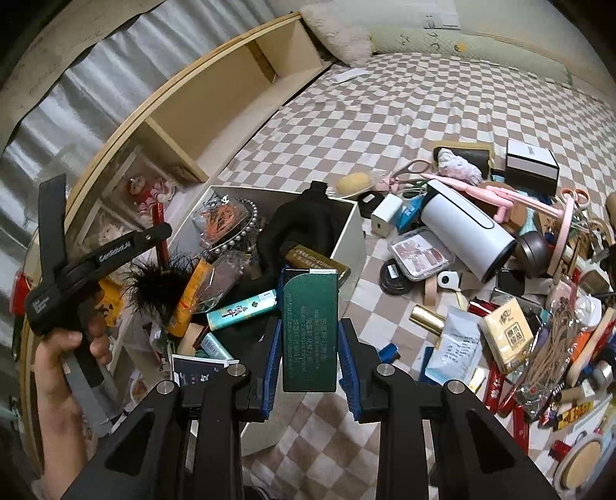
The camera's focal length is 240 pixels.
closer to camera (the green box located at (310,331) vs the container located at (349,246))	green box
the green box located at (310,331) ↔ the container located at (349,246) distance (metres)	0.16
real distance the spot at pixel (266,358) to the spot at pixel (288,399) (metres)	0.18
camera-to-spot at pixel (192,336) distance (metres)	0.25
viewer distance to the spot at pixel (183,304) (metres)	0.26
